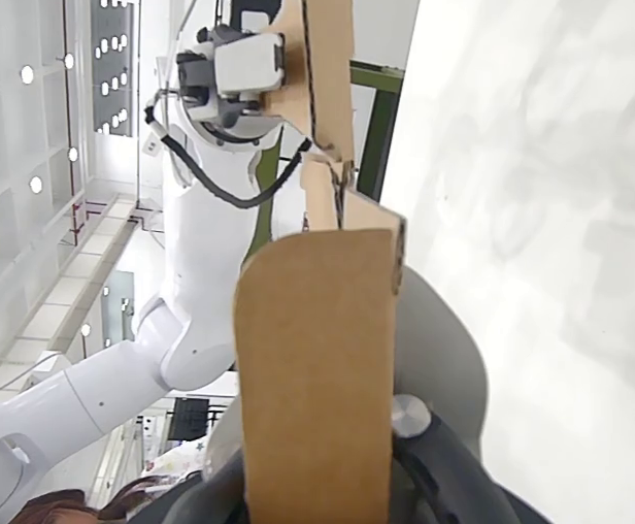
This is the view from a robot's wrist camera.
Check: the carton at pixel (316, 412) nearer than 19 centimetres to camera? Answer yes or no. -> Yes
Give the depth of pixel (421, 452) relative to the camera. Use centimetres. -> About 8.0 centimetres
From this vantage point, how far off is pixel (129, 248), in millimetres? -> About 6615 millimetres
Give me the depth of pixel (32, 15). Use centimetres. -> About 604.4 centimetres
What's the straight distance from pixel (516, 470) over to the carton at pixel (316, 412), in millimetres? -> About 324 millimetres
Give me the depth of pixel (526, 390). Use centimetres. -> About 33.3 centimetres
